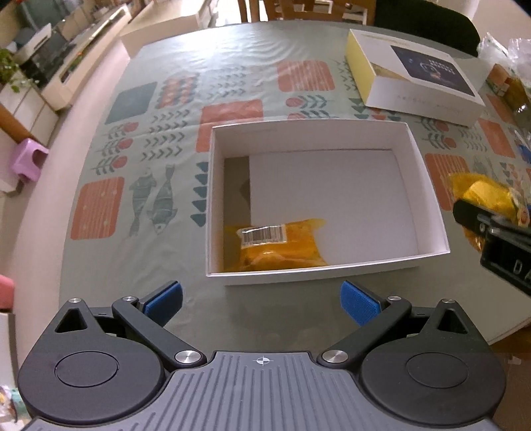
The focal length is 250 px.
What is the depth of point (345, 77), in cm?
40.8
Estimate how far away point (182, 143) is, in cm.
36.4
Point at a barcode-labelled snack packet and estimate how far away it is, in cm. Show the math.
Position in the image: (288, 246)
Edge pixels: (240, 248), (315, 242)
Span in pixels = √((315 - 240)² + (248 - 242)²) = 75 px
Real span ≈ 7.5 cm
Depth = focal length × real span / span in pixels = 250 × 7.5 / 75 = 25.0 cm
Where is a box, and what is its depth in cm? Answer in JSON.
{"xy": [401, 75], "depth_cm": 30.0}
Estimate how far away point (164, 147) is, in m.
0.363
